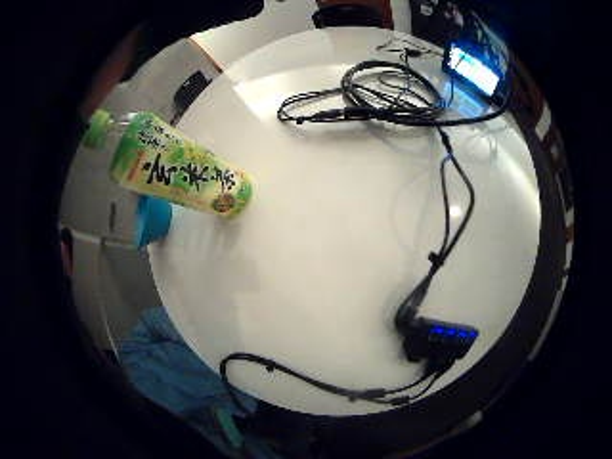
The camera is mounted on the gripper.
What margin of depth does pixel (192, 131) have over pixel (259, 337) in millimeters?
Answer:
184
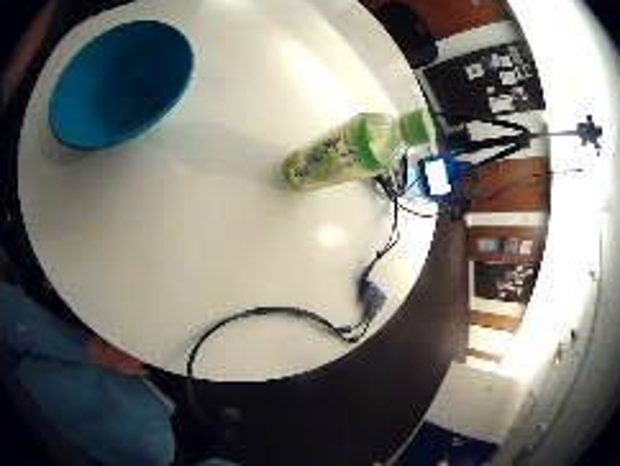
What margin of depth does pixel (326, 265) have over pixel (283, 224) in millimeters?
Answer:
47
